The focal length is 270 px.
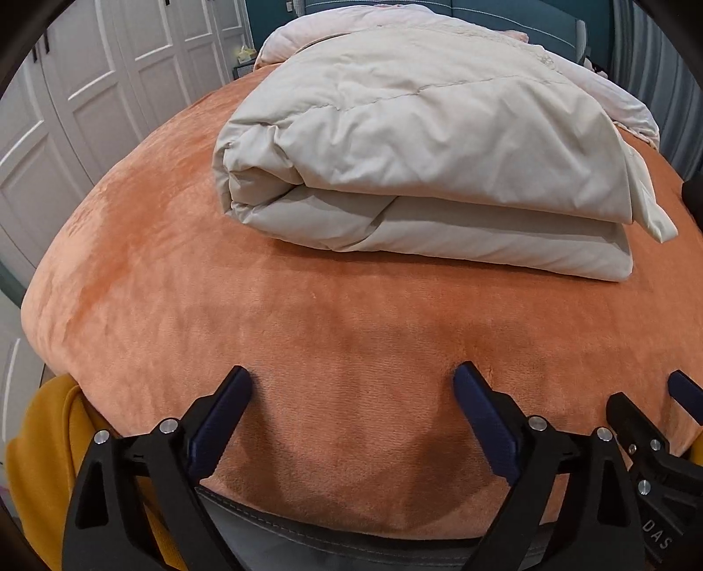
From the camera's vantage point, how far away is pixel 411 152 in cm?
8.7

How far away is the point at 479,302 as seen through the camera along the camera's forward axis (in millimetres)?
134

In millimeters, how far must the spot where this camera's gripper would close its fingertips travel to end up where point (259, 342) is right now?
49

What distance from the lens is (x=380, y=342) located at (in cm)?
12.8

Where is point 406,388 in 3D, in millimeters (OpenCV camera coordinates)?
(24, 40, 115)

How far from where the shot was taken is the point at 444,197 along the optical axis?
10.0 centimetres

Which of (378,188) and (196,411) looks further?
(378,188)

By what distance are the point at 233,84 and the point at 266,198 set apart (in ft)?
2.745

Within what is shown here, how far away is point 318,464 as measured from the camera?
0.328ft

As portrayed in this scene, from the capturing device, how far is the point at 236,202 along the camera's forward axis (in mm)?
117

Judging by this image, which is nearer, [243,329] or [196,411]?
[196,411]

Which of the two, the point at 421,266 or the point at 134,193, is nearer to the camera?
the point at 421,266

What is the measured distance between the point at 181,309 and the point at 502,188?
18.4 centimetres

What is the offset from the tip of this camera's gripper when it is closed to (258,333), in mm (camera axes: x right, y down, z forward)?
(-48, -16, 5)

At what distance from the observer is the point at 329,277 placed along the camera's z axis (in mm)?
151

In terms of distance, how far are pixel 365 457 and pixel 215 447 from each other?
2.38 inches

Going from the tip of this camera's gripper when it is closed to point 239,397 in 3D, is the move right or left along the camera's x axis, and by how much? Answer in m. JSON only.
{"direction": "left", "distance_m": 0.045}

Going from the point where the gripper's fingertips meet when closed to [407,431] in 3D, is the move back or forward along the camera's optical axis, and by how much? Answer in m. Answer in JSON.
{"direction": "back", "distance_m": 0.026}

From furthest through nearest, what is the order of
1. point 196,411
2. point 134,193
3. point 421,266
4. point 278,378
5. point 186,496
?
point 134,193 > point 421,266 > point 278,378 > point 196,411 > point 186,496

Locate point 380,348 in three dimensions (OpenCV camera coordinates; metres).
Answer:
(0.013, 0.023, 0.127)

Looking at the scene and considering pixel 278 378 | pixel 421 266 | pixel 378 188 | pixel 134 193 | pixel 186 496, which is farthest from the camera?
pixel 134 193

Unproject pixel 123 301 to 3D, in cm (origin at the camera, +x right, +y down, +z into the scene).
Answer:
(-18.0, 0.2, 16.0)

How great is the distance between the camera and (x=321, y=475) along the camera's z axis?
0.319ft

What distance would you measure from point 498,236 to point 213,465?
151 mm

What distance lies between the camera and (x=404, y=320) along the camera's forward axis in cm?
13.3

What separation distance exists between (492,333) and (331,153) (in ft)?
0.364
